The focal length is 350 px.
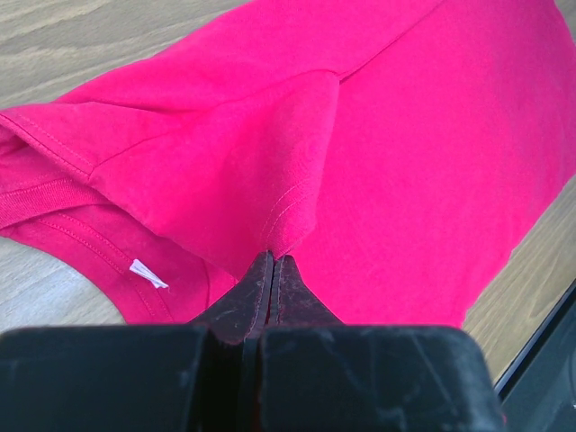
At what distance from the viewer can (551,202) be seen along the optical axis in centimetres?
42.9

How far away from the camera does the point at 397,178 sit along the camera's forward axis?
13.32 inches

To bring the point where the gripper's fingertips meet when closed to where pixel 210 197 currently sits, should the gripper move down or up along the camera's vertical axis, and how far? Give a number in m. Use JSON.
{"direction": "up", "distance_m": 0.032}

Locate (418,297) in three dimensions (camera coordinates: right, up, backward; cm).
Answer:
(12.1, -7.2, -33.2)

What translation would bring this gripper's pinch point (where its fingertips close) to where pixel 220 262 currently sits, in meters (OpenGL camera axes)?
(-0.040, -0.011, -0.079)

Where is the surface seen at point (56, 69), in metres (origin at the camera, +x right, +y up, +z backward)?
(-0.161, 0.104, -0.239)

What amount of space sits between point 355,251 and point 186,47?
0.215m

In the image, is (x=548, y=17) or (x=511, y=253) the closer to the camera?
(x=511, y=253)

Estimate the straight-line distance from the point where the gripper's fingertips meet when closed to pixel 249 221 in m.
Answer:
0.065

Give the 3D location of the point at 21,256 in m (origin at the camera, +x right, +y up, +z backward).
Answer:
(-0.170, -0.022, -0.219)

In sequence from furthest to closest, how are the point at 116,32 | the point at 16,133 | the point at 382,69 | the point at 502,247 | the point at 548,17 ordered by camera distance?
the point at 548,17, the point at 502,247, the point at 382,69, the point at 116,32, the point at 16,133

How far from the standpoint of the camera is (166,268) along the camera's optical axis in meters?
0.243

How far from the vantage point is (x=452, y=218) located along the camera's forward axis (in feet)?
1.181

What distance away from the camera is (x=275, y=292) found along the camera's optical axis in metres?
0.099

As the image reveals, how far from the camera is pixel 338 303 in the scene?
0.299 metres

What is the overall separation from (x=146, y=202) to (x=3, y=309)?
4.17 inches

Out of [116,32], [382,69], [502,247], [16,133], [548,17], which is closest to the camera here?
[16,133]

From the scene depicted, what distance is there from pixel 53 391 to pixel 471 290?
0.394 m

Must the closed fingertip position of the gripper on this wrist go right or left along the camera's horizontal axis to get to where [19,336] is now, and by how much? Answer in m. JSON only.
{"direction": "left", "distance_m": 0.020}

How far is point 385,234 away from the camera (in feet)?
1.067

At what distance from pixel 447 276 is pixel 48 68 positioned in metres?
0.376

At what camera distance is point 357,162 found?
323 mm

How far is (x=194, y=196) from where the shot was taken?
9.56 inches

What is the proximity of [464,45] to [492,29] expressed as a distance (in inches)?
2.35

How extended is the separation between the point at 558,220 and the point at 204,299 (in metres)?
0.441

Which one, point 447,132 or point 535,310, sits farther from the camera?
point 535,310
